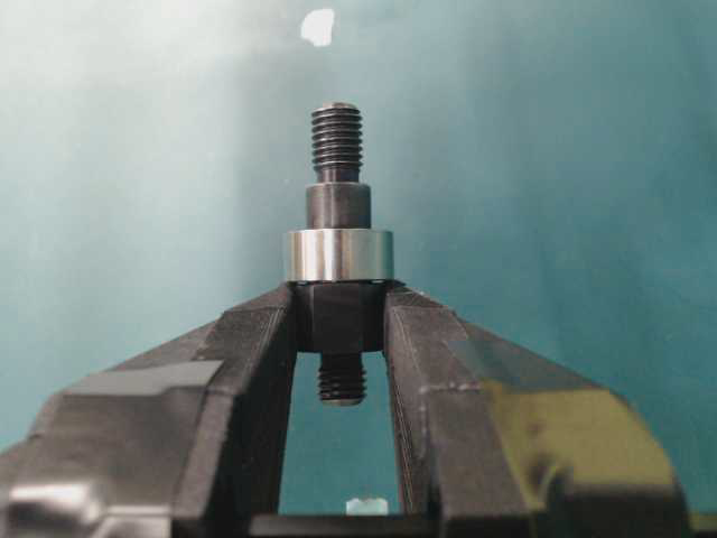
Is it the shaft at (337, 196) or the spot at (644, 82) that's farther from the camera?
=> That's the spot at (644, 82).
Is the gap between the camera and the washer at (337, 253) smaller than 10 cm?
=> No
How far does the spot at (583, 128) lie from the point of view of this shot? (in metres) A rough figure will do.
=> Roughly 0.23 m from the viewpoint.
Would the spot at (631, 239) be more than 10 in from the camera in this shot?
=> No
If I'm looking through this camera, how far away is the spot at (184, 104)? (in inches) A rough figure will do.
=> Roughly 10 in from the viewpoint.
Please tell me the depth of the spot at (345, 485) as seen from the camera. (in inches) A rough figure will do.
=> The spot at (345, 485) sits about 8 in away.
